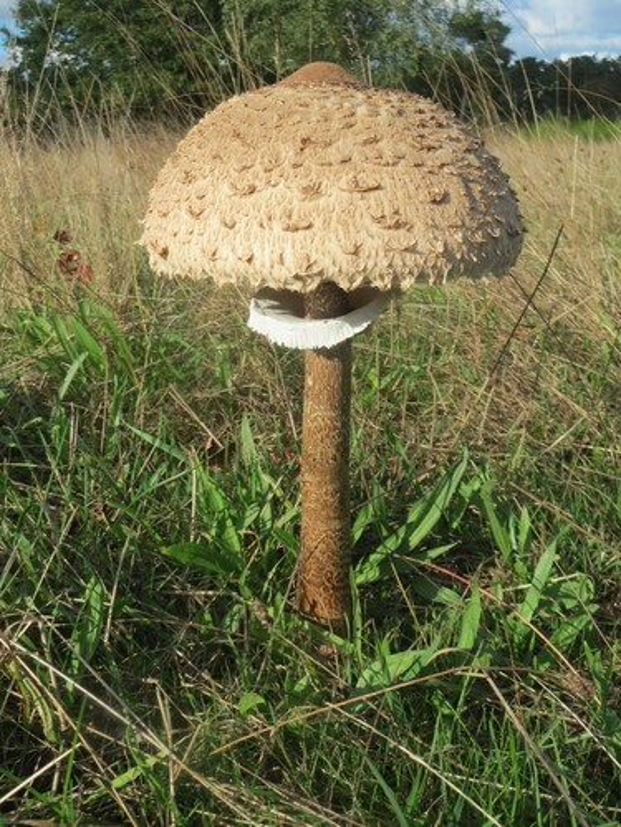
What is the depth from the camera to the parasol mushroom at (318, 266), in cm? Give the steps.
Opposite edges: (507, 176), (300, 607)
Physical size across the view ≈ 14.9 cm
Size in the image = √((507 − 300)² + (607 − 176)²) = 478 px
Focal length ≈ 800 px
Distance = focal length × physical size ÷ size in the image = 800 × 14.9 ÷ 478 = 24.9 cm
